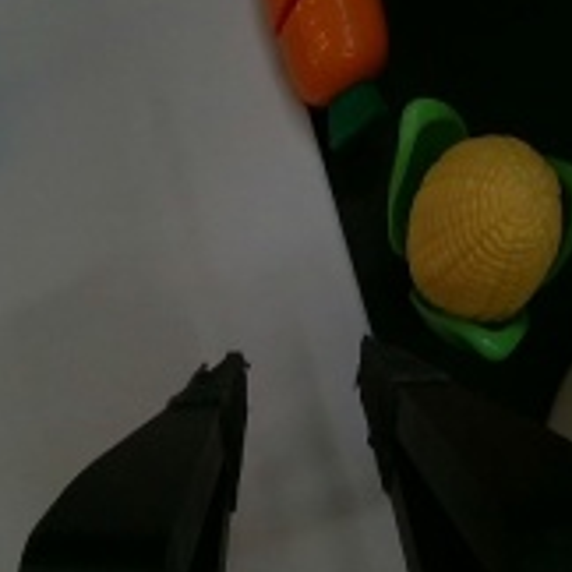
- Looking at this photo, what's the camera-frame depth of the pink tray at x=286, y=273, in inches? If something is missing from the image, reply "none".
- none
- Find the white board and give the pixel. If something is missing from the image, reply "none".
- x=37, y=316
